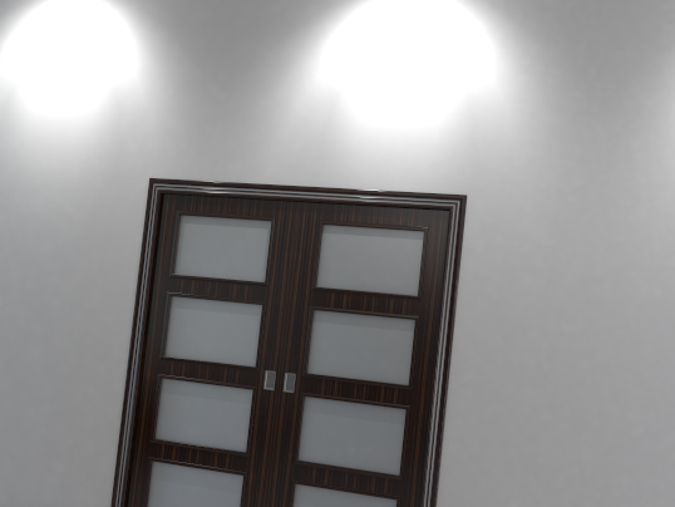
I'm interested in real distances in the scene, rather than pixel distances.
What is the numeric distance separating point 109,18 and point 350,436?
274 cm

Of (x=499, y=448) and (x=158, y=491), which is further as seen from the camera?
(x=158, y=491)

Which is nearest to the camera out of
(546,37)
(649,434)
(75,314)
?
(649,434)

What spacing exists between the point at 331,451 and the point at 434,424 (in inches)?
22.1

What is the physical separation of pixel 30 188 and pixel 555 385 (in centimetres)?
313

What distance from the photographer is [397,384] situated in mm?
5614

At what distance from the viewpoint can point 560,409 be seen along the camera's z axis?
536 centimetres

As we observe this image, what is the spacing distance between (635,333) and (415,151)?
4.55ft

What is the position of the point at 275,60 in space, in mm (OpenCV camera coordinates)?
(-336, -1035, 5992)

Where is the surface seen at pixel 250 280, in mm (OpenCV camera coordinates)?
(-466, 144, 5925)

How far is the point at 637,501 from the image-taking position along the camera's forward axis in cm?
522

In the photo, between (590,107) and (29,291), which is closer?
(590,107)

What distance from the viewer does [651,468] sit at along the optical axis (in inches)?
206

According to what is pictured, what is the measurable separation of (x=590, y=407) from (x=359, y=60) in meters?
2.10

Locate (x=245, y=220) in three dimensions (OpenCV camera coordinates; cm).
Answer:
(-50, -18, 597)

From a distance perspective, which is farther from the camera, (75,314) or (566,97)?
(75,314)

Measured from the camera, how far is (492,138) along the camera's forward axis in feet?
18.4

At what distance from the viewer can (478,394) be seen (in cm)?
548

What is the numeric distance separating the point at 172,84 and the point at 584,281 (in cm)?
246

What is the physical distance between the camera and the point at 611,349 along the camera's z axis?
5.33 metres

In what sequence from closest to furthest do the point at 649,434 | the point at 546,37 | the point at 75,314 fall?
the point at 649,434 < the point at 546,37 < the point at 75,314

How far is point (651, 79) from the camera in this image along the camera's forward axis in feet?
17.8

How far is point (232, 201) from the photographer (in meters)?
5.99
